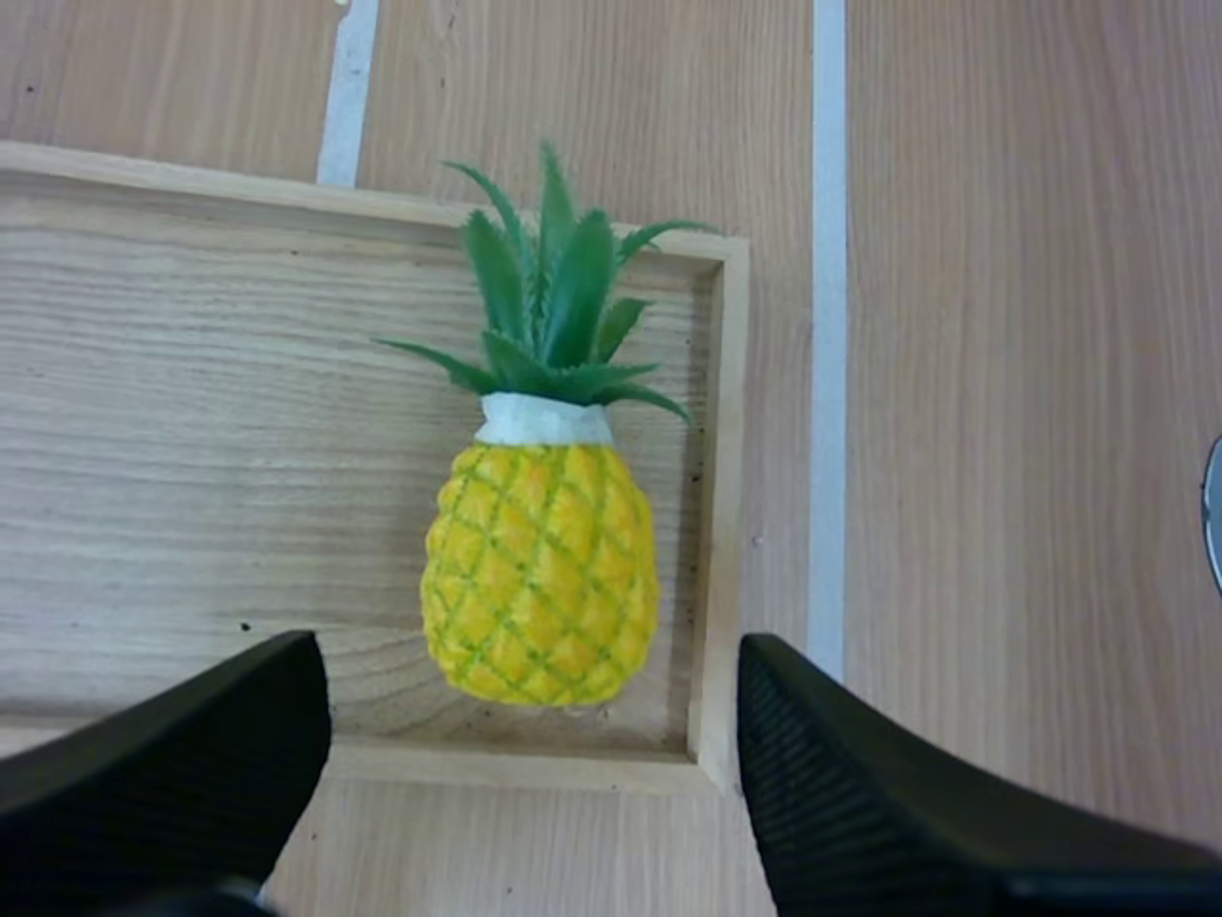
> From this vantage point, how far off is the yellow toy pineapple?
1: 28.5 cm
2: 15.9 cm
2
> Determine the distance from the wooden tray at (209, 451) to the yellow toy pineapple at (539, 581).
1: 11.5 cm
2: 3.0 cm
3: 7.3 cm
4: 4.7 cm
1
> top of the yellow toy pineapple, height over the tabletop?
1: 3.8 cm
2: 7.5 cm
2
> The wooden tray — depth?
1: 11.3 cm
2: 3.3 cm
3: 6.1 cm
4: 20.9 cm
4
